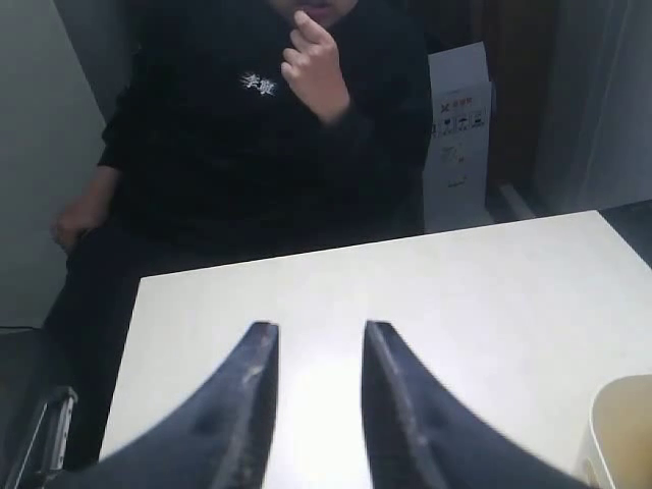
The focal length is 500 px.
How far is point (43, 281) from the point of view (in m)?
0.969

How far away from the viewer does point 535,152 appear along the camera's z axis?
1.785m

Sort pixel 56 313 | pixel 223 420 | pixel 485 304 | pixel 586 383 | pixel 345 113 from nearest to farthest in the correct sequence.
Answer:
pixel 223 420 → pixel 586 383 → pixel 485 304 → pixel 345 113 → pixel 56 313

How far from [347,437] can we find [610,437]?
241 millimetres

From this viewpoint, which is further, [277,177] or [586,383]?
[277,177]

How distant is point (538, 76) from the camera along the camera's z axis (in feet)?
5.327

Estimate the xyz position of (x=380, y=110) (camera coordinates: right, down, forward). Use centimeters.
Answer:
(9.3, -18.9, 84.1)

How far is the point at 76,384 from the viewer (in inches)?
27.51

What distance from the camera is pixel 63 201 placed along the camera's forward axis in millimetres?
1035

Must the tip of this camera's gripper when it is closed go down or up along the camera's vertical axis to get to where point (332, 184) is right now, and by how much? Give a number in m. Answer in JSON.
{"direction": "up", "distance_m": 0.096}

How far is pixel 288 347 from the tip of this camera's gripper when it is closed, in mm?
521

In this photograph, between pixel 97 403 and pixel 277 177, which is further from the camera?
pixel 277 177

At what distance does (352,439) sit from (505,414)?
0.161 metres

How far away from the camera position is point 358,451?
51.1 cm

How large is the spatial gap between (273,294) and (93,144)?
69.4 cm

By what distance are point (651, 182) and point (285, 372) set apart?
99.1 cm

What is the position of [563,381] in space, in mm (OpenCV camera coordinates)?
(258, 171, 546)

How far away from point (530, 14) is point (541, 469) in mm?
1692

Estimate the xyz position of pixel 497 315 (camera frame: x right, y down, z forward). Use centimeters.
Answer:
(21.4, 11.4, 62.6)

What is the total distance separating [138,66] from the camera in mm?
876

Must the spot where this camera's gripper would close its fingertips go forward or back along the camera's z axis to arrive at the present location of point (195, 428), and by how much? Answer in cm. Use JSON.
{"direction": "back", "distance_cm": 4.8}

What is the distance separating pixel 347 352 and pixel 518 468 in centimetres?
55.7

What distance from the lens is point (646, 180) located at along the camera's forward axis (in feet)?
3.793

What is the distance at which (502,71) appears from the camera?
1612 millimetres

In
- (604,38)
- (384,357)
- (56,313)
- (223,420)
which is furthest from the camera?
(604,38)

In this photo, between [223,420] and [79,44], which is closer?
[223,420]

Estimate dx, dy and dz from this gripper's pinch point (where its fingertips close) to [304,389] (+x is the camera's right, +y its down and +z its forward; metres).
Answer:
(-0.023, 0.158, 0.455)
